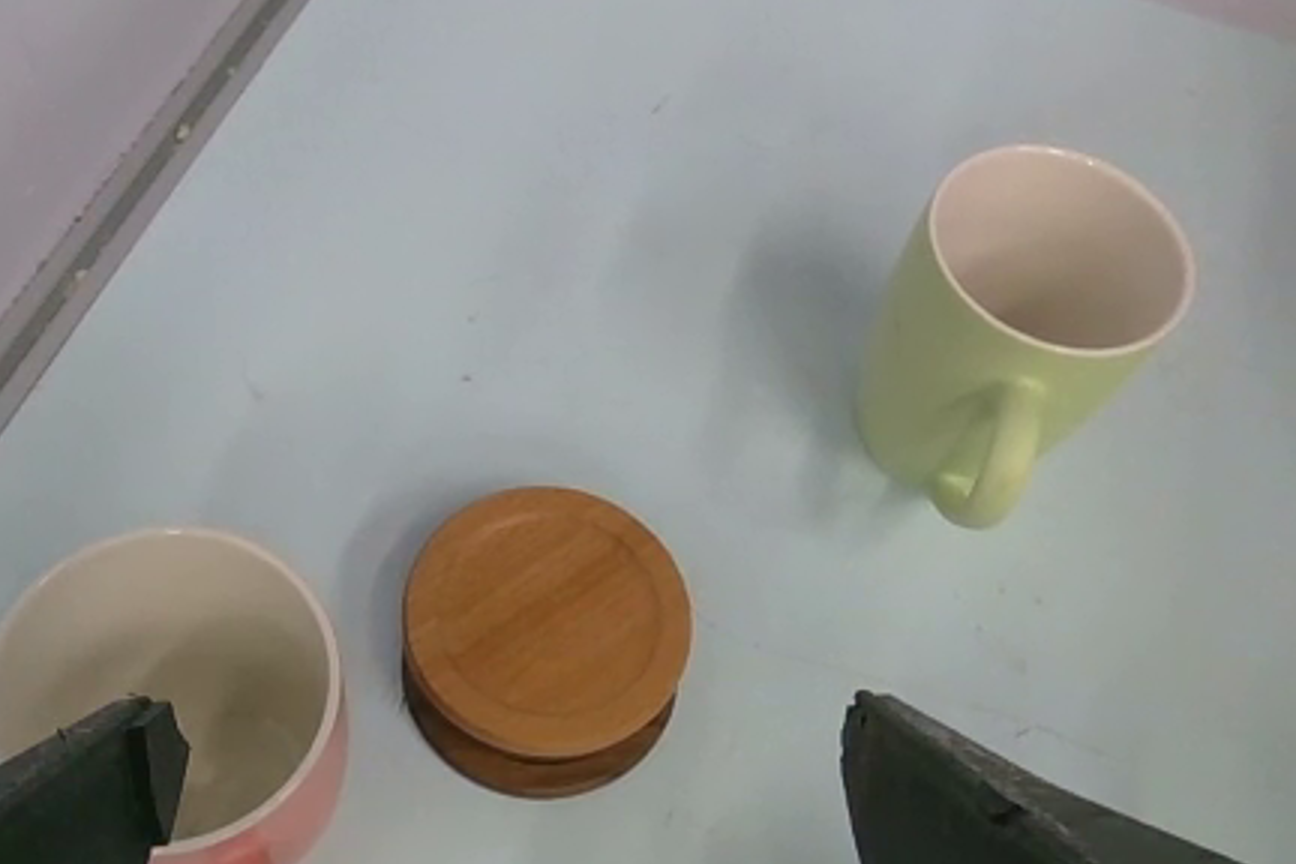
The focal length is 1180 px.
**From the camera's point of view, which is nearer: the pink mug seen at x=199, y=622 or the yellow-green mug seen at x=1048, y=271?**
The pink mug

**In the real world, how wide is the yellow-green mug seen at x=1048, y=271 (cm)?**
7.6 cm

